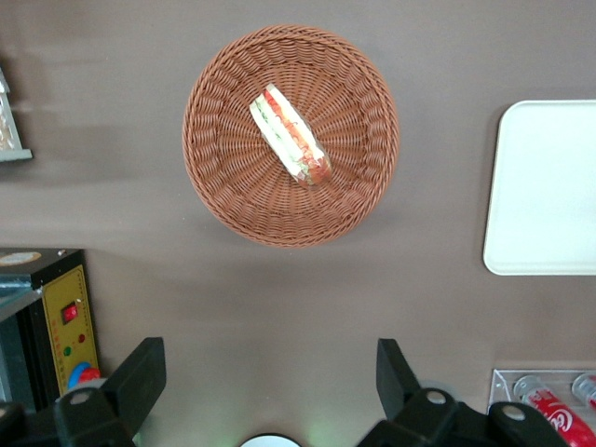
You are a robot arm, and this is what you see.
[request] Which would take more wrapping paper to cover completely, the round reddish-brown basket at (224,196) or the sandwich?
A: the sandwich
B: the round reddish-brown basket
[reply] B: the round reddish-brown basket
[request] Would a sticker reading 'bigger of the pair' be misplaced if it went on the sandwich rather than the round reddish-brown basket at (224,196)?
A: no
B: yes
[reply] B: yes
